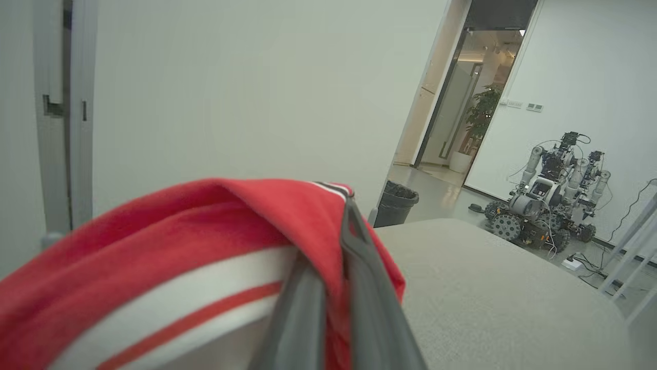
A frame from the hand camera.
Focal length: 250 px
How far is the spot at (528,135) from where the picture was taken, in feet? 9.5 ft
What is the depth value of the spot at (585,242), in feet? 7.5 ft
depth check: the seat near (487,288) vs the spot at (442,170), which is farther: The spot at (442,170)
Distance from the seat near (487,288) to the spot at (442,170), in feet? 13.3 ft
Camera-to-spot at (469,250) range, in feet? 2.0 ft
